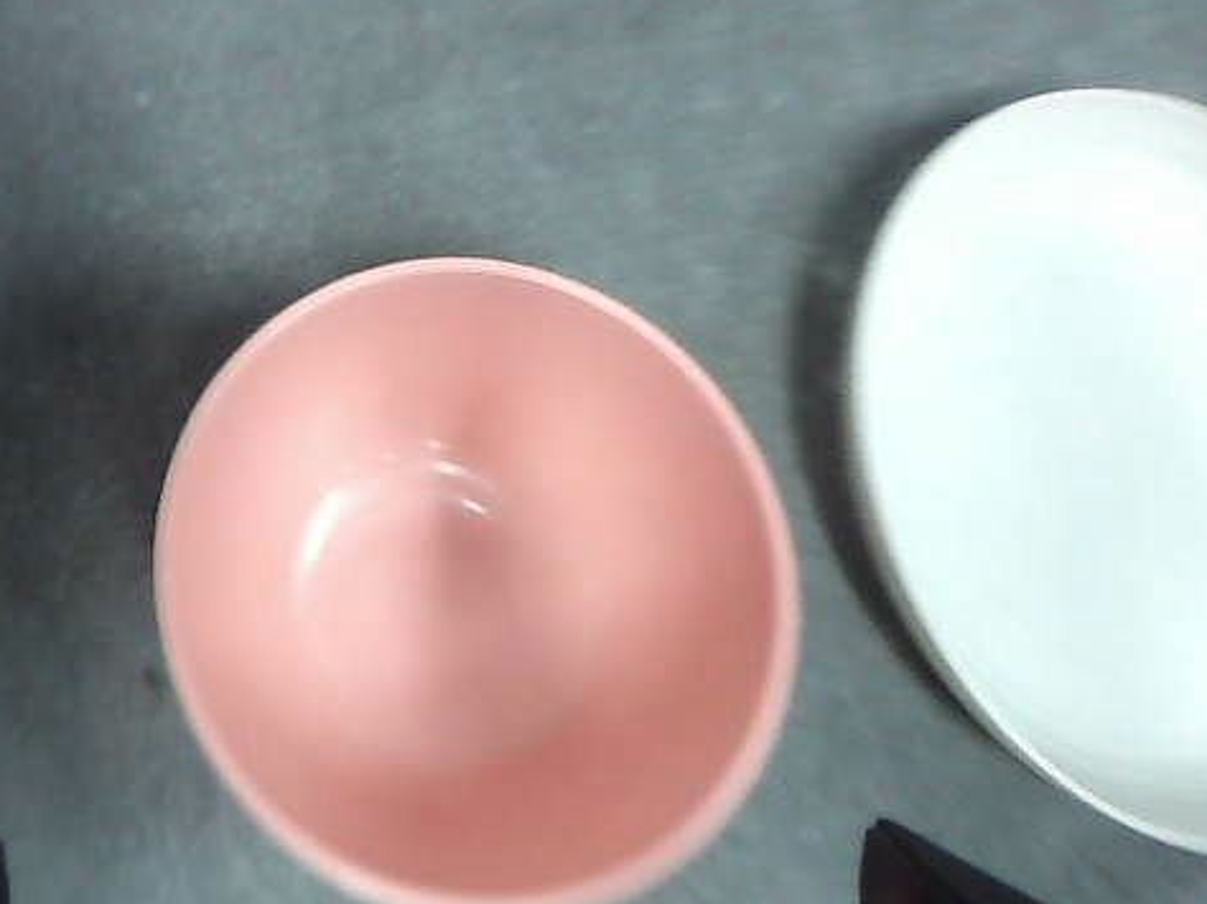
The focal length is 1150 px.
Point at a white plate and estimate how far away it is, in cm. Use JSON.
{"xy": [1045, 314], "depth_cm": 31.8}
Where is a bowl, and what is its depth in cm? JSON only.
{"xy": [479, 586], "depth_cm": 26.5}
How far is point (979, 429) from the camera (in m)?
0.303
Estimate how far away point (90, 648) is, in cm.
24.5
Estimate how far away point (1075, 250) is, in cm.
32.6
